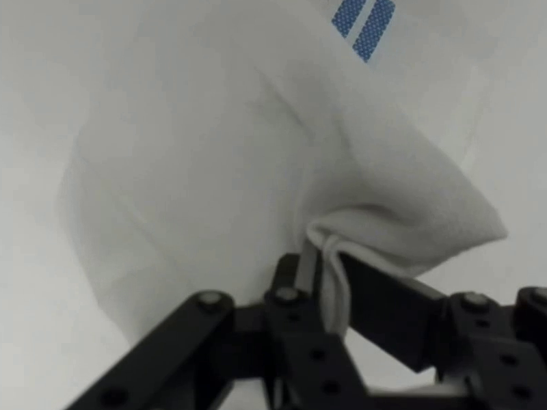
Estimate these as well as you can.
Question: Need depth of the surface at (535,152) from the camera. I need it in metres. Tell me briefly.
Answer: 0.30 metres, roughly.

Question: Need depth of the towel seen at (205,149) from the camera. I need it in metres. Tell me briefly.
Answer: 0.26 metres, roughly.

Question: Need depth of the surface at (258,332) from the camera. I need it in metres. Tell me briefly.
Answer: 0.11 metres, roughly.

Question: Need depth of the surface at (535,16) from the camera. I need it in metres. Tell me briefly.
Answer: 0.27 metres, roughly.

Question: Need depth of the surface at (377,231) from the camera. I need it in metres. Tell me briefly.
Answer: 0.17 metres, roughly.

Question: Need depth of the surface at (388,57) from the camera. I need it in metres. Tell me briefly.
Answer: 0.26 metres, roughly.

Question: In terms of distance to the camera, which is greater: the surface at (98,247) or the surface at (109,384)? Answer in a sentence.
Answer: The surface at (98,247) lies farther out.

